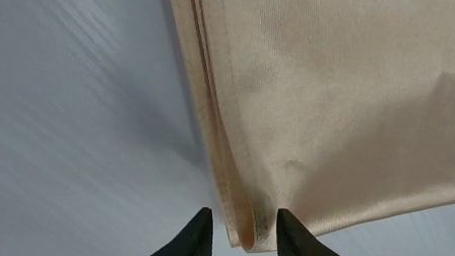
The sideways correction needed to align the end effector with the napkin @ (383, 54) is 5.1 centimeters to the right.
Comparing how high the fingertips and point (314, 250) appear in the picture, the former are higher.
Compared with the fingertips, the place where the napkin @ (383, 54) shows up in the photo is higher.
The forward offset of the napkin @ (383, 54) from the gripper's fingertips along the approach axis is 4.1 centimeters.
